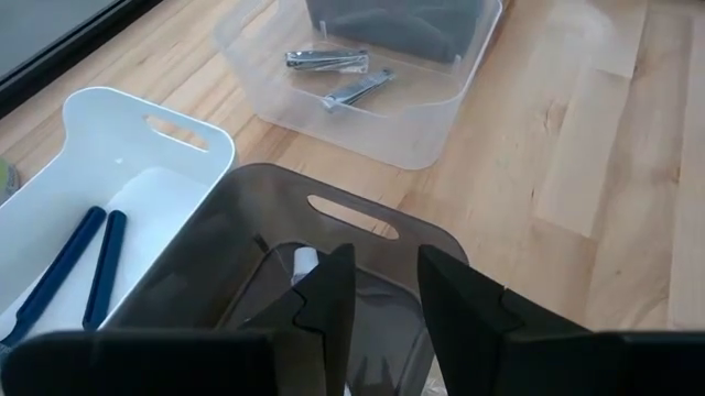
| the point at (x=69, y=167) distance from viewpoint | 248 mm |
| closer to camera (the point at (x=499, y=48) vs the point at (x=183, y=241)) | The point at (x=183, y=241) |
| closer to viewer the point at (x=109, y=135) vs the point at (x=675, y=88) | The point at (x=109, y=135) |
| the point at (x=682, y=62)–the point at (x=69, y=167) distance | 546 mm |
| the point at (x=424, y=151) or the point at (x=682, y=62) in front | The point at (x=424, y=151) |
